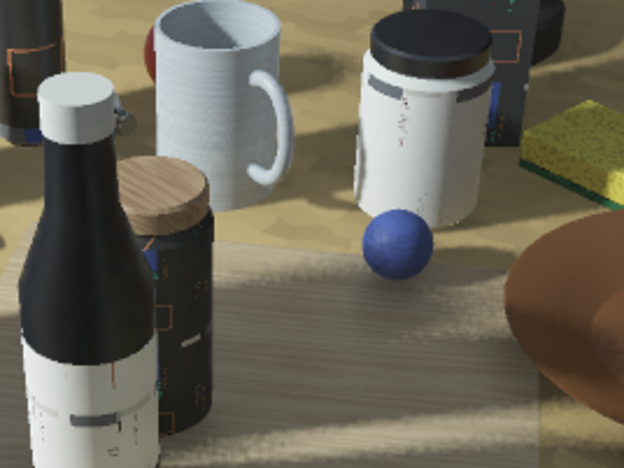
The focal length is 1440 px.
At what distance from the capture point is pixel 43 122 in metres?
0.573

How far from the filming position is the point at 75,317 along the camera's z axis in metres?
0.597

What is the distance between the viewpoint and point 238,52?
88.8cm

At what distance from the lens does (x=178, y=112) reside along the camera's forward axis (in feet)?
3.000

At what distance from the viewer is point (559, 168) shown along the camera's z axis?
984 mm

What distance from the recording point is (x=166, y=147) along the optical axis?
93.7 centimetres

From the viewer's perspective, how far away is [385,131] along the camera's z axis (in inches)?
35.45
